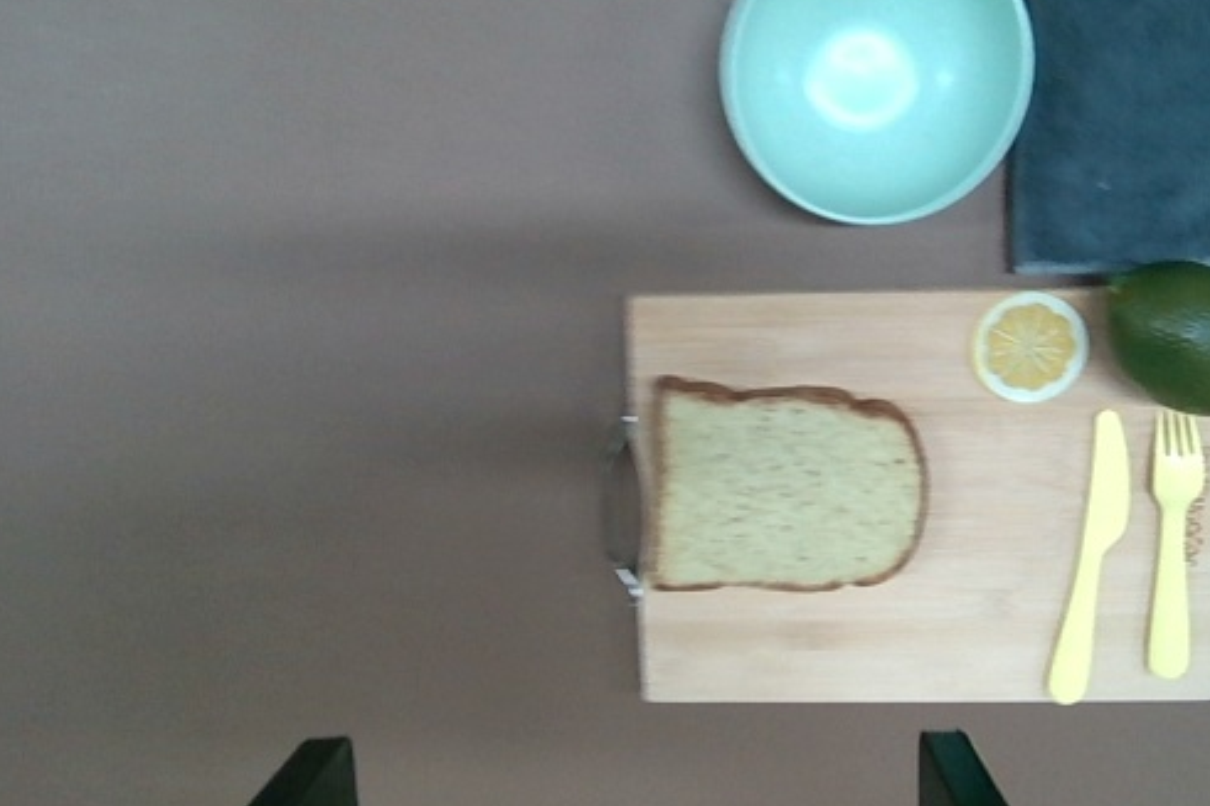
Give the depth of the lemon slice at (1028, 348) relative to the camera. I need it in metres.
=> Roughly 0.487 metres from the viewpoint.
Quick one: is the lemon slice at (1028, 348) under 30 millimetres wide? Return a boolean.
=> false
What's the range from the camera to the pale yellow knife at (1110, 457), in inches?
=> 19.8 inches.
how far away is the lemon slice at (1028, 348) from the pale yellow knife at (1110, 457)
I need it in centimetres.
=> Around 7.7 centimetres.
